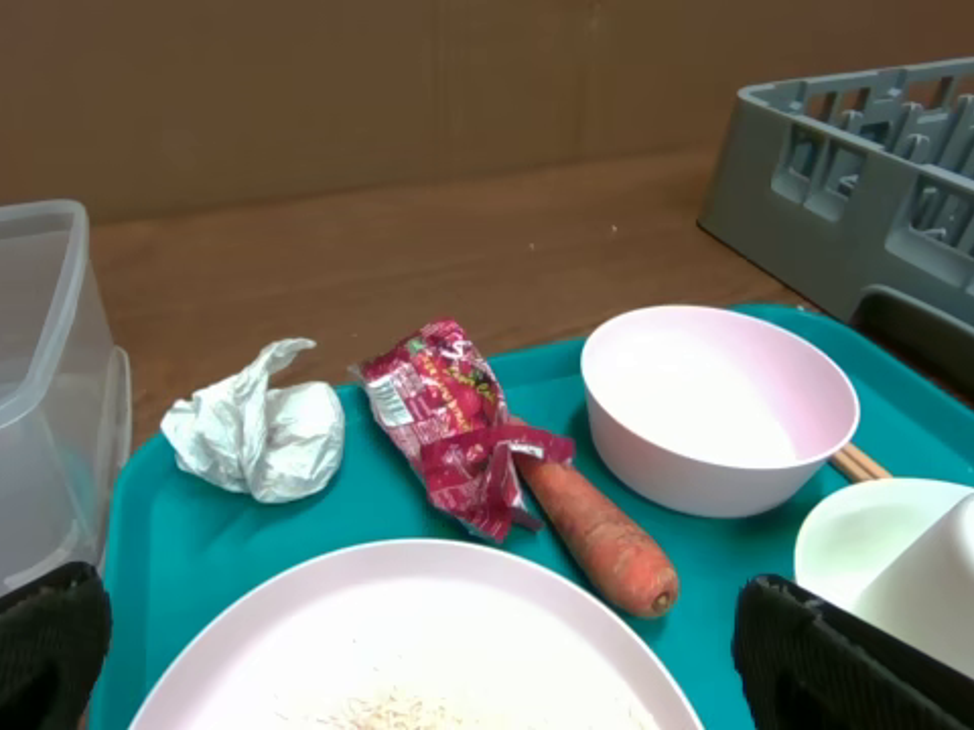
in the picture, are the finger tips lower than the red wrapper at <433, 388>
yes
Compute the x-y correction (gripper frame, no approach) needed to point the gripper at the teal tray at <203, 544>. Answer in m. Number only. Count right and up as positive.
(-0.097, -0.127)
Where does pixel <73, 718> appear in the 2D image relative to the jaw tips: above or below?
below
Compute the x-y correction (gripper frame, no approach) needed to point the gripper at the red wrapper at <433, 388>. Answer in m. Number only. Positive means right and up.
(0.005, -0.084)
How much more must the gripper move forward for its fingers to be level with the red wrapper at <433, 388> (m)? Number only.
0.224
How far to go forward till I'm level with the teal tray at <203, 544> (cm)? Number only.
15.7
